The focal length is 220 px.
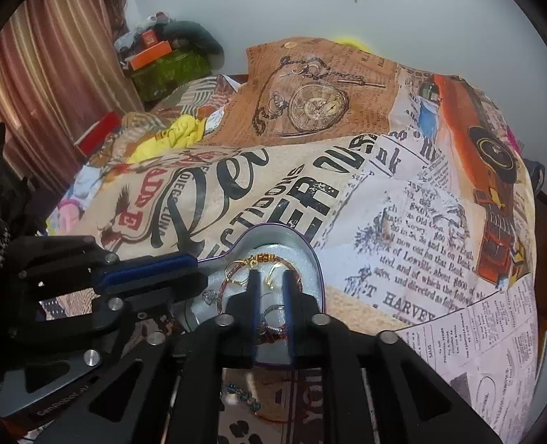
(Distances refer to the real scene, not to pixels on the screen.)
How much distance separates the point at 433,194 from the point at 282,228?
6.42 inches

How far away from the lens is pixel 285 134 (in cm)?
41.9

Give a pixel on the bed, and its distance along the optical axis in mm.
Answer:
(417, 208), 178 mm

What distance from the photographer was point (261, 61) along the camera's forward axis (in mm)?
450

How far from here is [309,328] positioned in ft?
0.250

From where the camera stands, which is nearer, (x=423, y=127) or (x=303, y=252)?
(x=303, y=252)

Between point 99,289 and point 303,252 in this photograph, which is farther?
point 303,252

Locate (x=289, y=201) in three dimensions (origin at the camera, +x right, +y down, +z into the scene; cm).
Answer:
(1.4, -1.8, 19.4)

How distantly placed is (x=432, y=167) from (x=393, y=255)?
17.5cm

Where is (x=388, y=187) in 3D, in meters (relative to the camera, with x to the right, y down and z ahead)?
(0.111, -0.034, 0.192)

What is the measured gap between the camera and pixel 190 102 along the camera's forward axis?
2.748ft

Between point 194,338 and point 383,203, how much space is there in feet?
0.608

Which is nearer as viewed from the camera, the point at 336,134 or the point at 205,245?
the point at 205,245

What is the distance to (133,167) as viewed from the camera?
0.298 metres

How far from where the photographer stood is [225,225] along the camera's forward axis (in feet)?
0.648

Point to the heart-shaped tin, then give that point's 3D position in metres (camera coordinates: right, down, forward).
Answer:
[312, 253], at (0.025, 0.020, 0.141)

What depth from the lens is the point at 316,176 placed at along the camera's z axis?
205 millimetres

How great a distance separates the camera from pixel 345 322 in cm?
13.9

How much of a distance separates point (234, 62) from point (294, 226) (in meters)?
1.623
